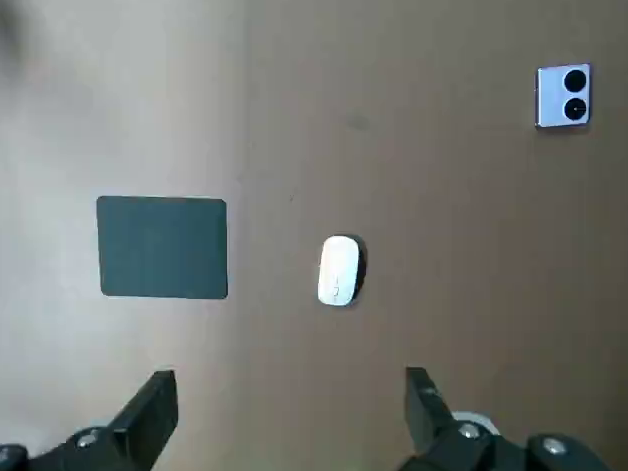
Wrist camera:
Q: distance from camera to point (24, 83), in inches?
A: 23.3in
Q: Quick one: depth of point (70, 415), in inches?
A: 26.4in
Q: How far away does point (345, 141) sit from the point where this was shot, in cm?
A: 59.5cm
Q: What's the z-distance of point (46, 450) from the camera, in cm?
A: 68.1cm
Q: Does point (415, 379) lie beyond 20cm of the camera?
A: no
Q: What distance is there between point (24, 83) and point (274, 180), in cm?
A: 41.0cm
